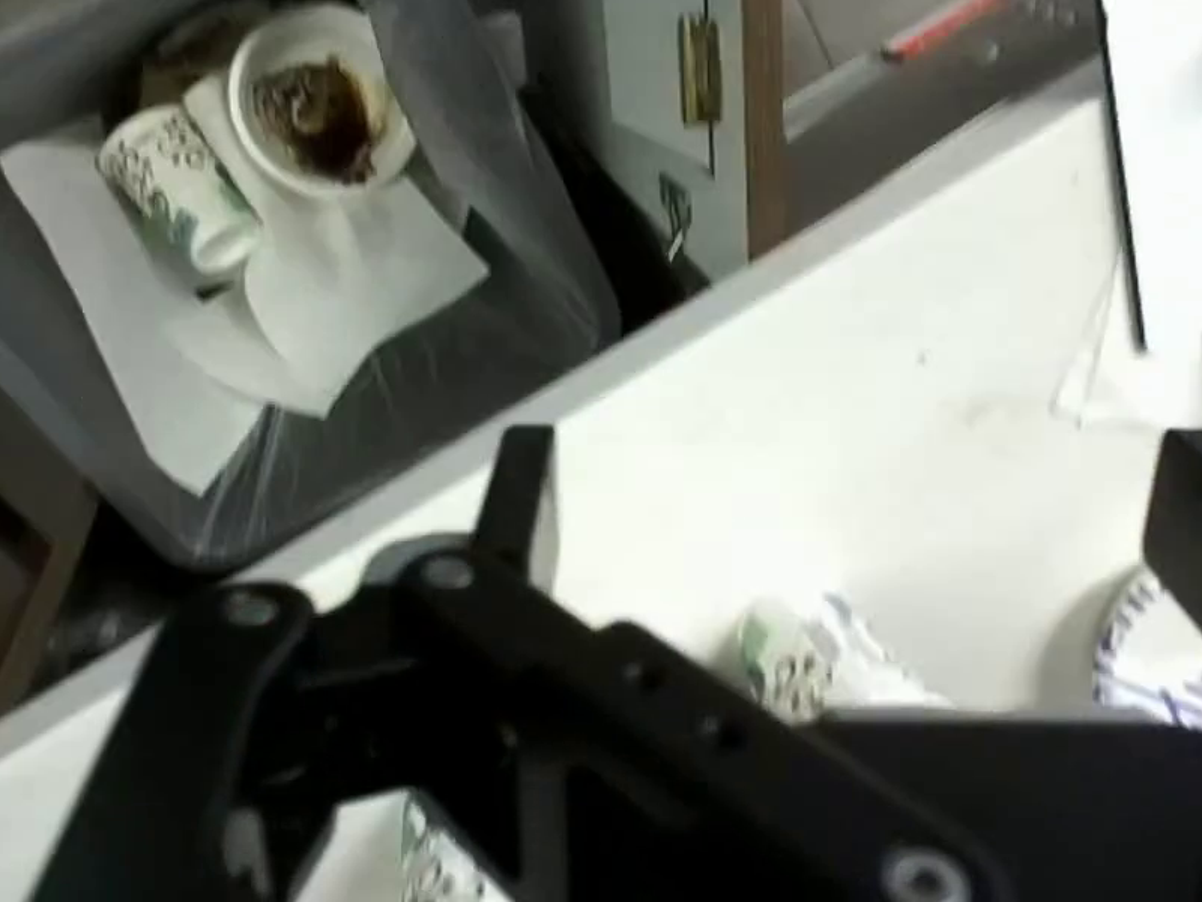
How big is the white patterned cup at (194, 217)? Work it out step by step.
Actual size ≈ 14.1 cm
Endpoints: (128, 120), (234, 274)
Apparent size = √((234 − 128)² + (274 − 120)²) = 187 px
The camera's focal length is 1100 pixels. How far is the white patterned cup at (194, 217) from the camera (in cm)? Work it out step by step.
Depth = focal length × actual size ÷ apparent size = 1100 × 14.1 ÷ 187 = 82.9 cm
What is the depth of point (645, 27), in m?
0.619
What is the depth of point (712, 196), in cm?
58.2
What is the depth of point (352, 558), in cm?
50.2
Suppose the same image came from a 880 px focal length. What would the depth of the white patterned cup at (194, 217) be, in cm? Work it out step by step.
Depth = focal length × actual size ÷ apparent size = 880 × 14.1 ÷ 187 = 66.4 cm
